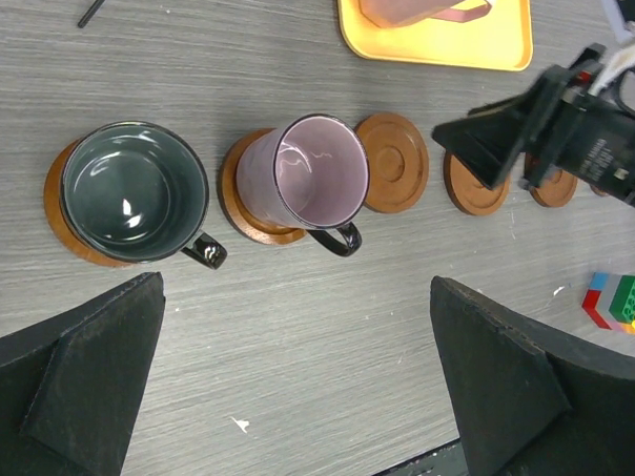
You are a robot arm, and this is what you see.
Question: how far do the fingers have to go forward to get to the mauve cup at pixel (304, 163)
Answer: About 24.4 cm.

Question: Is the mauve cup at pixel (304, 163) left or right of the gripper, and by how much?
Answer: I'd say 0.4 cm right.

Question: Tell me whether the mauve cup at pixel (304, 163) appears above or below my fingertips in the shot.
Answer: The mauve cup at pixel (304, 163) appears above the fingertips in the shot.

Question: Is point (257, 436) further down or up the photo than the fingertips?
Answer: In the photo, point (257, 436) appears further down.

